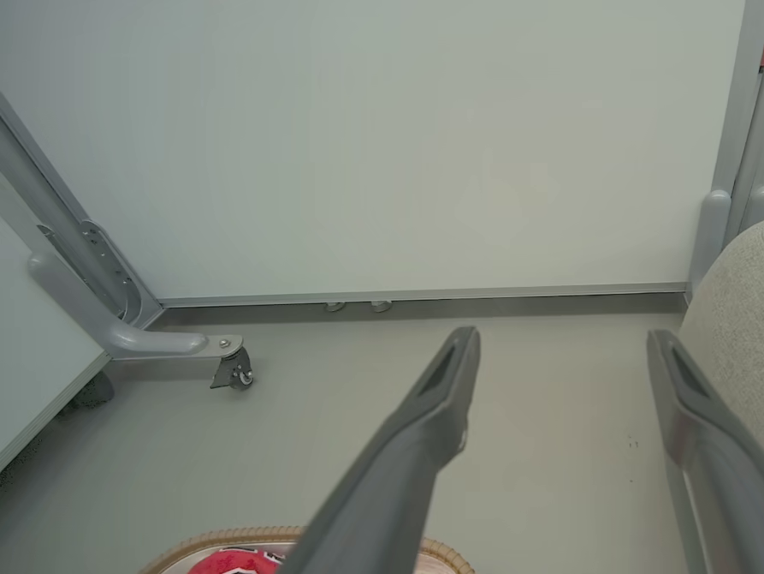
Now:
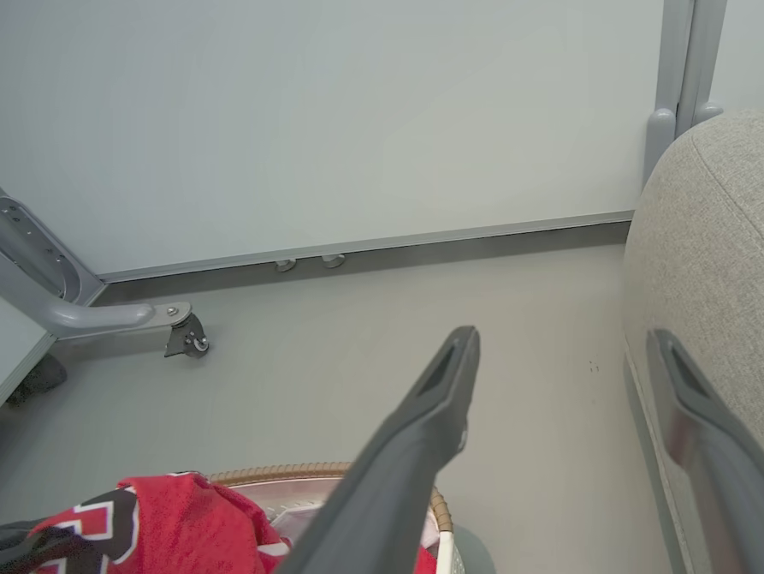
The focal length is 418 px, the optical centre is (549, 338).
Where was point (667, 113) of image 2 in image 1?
[723, 195]
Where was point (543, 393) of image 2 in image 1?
[579, 464]
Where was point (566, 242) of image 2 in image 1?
[609, 306]
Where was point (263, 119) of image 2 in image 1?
[337, 175]
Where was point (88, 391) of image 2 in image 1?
[131, 413]
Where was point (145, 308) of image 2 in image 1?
[199, 338]
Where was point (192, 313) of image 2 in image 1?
[242, 347]
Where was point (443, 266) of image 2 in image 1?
[486, 321]
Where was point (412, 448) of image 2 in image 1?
on the gripper
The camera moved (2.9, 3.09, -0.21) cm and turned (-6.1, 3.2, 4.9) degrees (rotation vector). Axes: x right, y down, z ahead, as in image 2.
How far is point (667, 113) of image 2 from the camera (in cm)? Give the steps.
Match in image 1: (723, 195)
Lens distortion: small
Corrected for the turn = (723, 195) rotated by (6.1, -3.2, -4.9) degrees = (688, 133)
Shift in x = 688 - 667 = 21 px
Pixels from centre = 688 - 549 = 139 px
Depth = (focal length × move right - pixels from centre × move ahead) / shift = (418 × 2.9 - 139 × (-0.21)) / 21 = (1212.2 - (-29.19)) / 21 = 1241.39 / 21 = 59.1 cm
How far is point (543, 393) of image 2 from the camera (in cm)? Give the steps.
Match in image 1: (579, 464)
Lens distortion: small
Corrected for the turn = (579, 464) rotated by (6.1, -3.2, -4.9) degrees = (564, 415)
Shift in y = 415 - 393 = 22 px
Pixels from centre = 415 - 338 = 77 px
Depth = (focal length × move down - pixels from centre × move ahead) / shift = (418 × 3.09 - 77 × (-0.21)) / 22 = (1291.62 - (-16.17)) / 22 = 1307.79 / 22 = 59.4 cm
